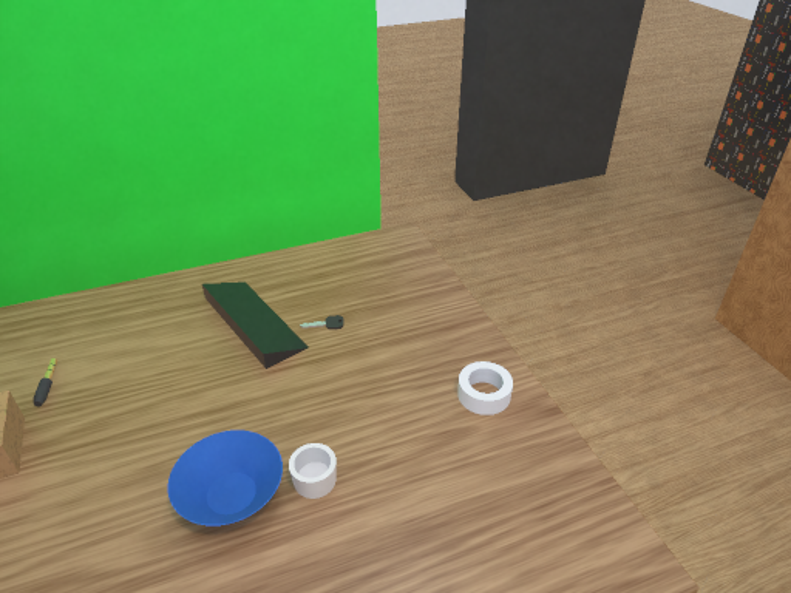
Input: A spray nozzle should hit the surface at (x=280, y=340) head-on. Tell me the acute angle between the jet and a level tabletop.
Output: 68°.
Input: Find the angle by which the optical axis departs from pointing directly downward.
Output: 52°.
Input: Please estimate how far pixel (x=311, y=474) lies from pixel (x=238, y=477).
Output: 6.0 cm.
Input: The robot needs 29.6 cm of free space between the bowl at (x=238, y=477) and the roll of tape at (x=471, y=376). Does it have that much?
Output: Nope.
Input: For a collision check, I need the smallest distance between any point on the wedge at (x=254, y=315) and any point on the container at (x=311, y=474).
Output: 12.3 cm.
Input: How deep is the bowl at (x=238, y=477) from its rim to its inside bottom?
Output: 2.4 cm.
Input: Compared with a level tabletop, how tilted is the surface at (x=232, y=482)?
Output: 0°.
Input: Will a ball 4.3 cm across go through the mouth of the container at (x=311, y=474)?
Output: Nope.
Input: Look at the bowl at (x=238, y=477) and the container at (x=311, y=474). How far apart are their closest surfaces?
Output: 0.5 cm.
